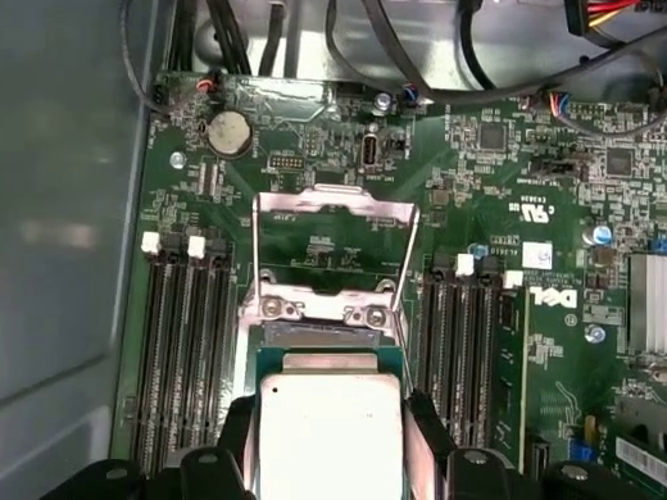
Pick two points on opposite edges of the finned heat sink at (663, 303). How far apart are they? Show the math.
True span ~ 4.2 cm
Opposite edges: (663, 255), (663, 354)
Span in pixels = 354 - 255 = 99 px
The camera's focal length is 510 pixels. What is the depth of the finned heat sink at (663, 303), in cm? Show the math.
Depth = focal length * true span / span in pixels = 510 * 4.2 / 99 = 21.6 cm
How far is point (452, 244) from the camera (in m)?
0.231
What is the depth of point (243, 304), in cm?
23.0
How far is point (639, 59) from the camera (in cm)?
23.2
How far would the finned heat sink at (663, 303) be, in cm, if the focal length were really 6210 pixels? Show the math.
Depth = focal length * true span / span in pixels = 6210 * 4.2 / 99 = 263.5 cm
